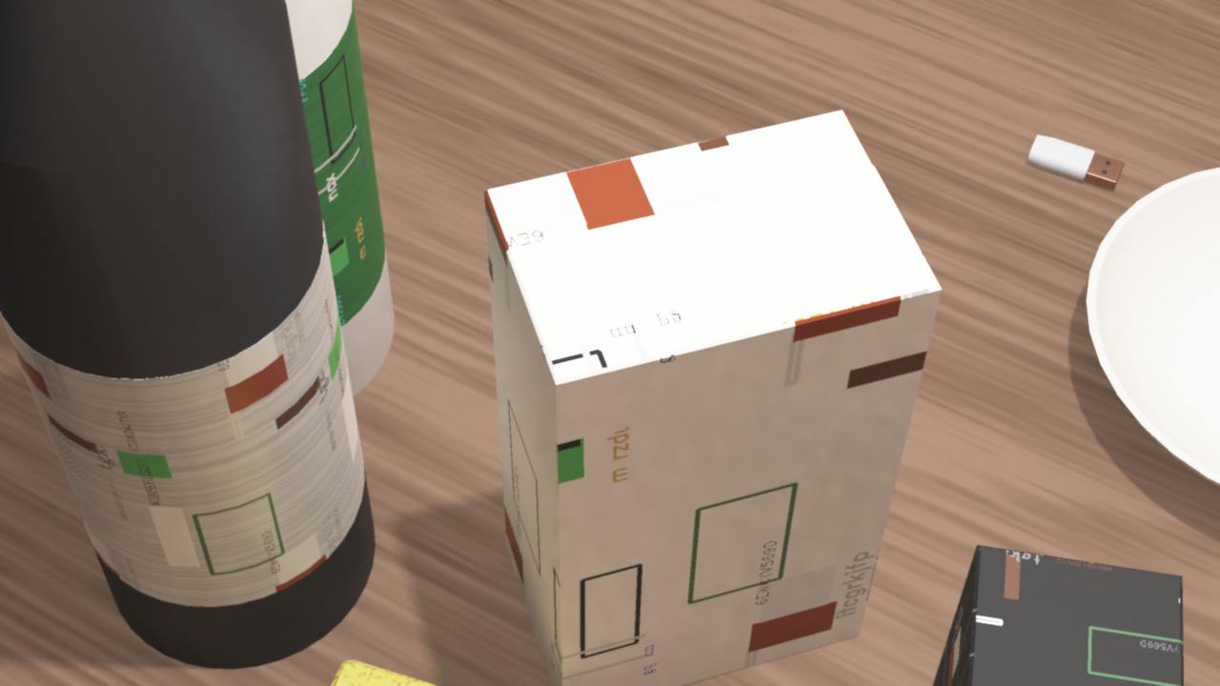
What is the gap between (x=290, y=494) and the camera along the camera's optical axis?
0.54 m

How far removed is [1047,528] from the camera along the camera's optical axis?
630 mm

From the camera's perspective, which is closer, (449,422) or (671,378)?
(671,378)

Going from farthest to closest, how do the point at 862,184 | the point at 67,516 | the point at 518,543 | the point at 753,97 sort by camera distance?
the point at 753,97 > the point at 67,516 > the point at 518,543 > the point at 862,184

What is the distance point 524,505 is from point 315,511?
6.2 centimetres

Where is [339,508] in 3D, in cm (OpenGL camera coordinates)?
(-8.2, -5.0, -56.6)

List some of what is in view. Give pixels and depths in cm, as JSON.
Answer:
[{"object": "box", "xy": [702, 398], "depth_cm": 46.9}]

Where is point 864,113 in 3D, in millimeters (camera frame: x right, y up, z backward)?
(102, 92, -749)

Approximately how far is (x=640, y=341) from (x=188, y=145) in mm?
116

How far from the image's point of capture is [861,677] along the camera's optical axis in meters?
0.59

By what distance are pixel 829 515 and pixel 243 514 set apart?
167mm

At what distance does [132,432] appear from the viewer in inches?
19.32

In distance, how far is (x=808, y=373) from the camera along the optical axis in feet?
1.56

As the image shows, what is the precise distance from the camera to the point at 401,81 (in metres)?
0.76

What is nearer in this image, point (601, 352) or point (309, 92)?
point (601, 352)

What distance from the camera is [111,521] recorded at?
1.759 feet

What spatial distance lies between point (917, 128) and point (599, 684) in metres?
0.28

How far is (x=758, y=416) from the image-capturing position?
48.4 centimetres
